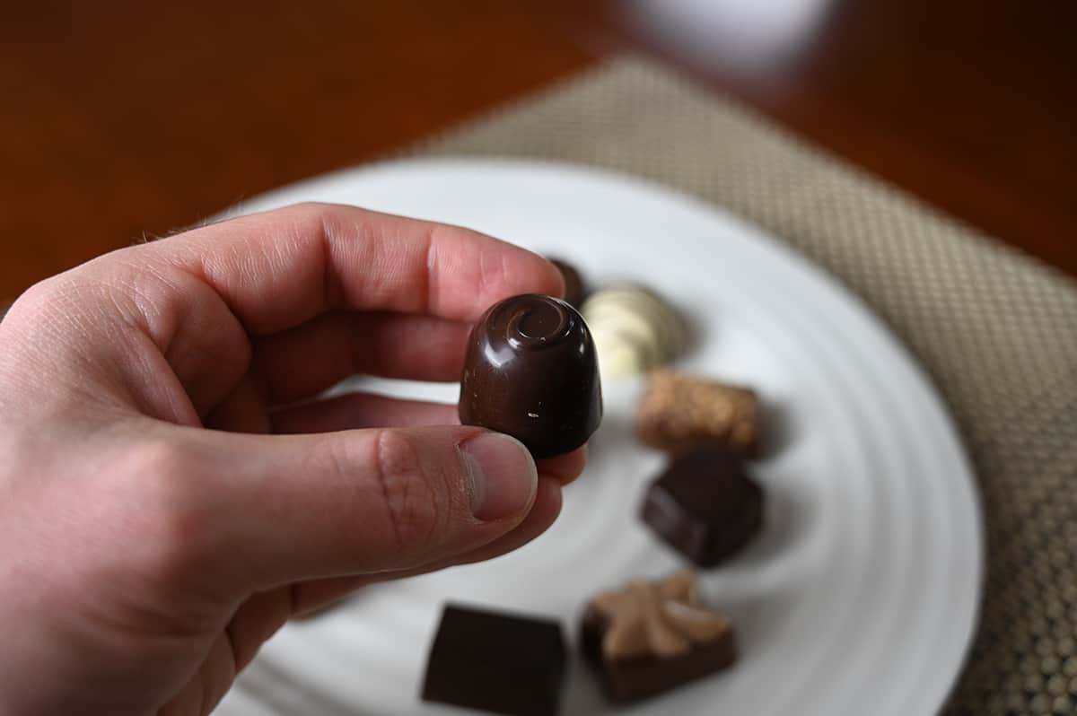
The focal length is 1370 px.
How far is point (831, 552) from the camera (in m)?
0.294
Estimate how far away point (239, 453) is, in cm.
19.9
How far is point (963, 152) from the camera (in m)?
0.407
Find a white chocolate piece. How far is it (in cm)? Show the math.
Position in the image: (632, 329)
Edge pixels: (582, 306), (679, 352)
Size in the image = sqrt((679 - 582)^2 + (352 - 306)^2) = 107 px
Physical size: about 2.7 cm
Depth = focal length * physical size / size in the image = 1370 * 2.7 / 107 = 34.6 cm
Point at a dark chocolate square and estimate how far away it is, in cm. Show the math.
Position in the image: (704, 506)
Edge pixels: (643, 504), (761, 507)
Size in the image = sqrt((761 - 643)^2 + (507 - 504)^2) = 118 px
Physical size: about 2.6 cm
Depth = focal length * physical size / size in the image = 1370 * 2.6 / 118 = 30.2 cm
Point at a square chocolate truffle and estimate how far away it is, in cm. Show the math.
Position in the image: (653, 637)
Edge pixels: (581, 645), (732, 630)
Size in the image = sqrt((732 - 581)^2 + (645 - 630)^2) = 152 px
Physical size: about 3.1 cm
Depth = focal length * physical size / size in the image = 1370 * 3.1 / 152 = 27.9 cm
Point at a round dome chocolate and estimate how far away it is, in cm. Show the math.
Position in the image: (533, 376)
Edge pixels: (507, 298), (561, 453)
Size in the image = sqrt((561 - 507)^2 + (453 - 298)^2) = 164 px
Physical size: about 2.7 cm
Depth = focal length * physical size / size in the image = 1370 * 2.7 / 164 = 22.6 cm
